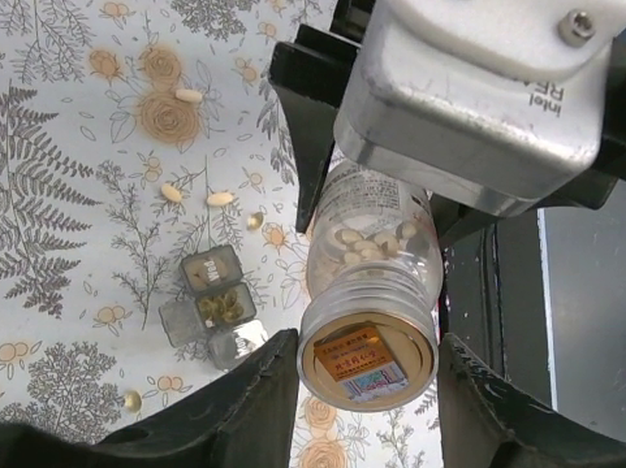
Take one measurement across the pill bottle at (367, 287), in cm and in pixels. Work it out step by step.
Physical size ≈ 4.1 cm
Edges: (308, 282), (437, 294)
Size in pixels = √((437 - 308)² + (294 - 282)²) = 130 px
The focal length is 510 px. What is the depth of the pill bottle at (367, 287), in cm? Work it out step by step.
Distance = focal length × physical size / size in pixels = 510 × 4.1 / 130 = 16.1 cm
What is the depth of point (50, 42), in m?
0.35
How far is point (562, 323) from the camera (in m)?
0.53
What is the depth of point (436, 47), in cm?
7.5
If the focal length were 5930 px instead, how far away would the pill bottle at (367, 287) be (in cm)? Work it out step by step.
Distance = focal length × physical size / size in pixels = 5930 × 4.1 / 130 = 187.0 cm
